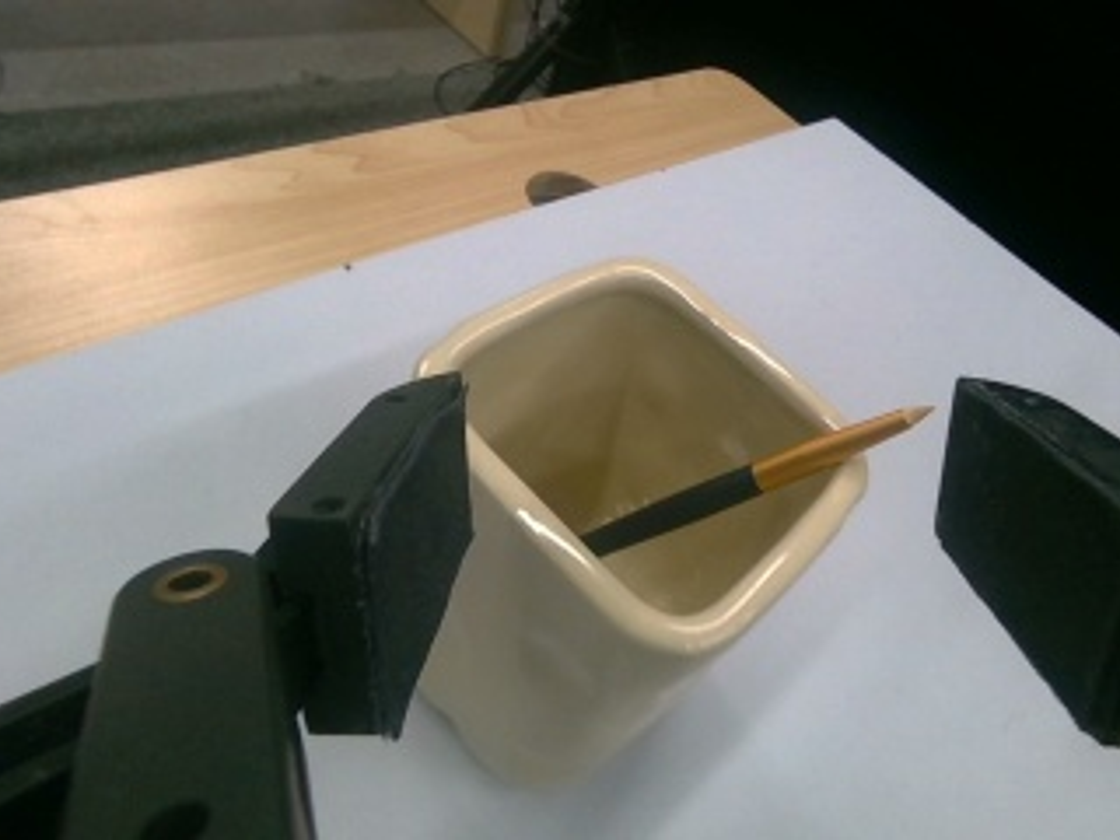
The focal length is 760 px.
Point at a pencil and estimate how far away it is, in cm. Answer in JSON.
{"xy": [813, 456], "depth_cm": 16.1}
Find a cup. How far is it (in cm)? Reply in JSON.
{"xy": [631, 393], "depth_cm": 21.1}
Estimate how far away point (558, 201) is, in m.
0.42
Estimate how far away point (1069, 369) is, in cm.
44.1
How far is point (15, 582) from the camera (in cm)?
19.7
